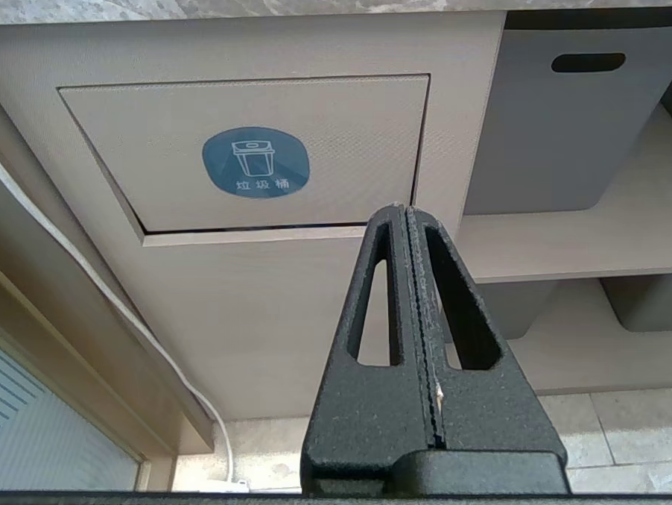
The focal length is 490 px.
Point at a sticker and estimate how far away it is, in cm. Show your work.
Location: (253, 155)
Edge pixels: (203, 162), (308, 162)
Size in the image = 308 - 203 = 105 px
Actual size ~ 10.0 cm
Depth = focal length * actual size / size in the image = 490 * 10.0 / 105 = 46.7 cm
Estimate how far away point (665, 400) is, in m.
0.997
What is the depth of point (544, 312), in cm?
108.9
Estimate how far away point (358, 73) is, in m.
0.395
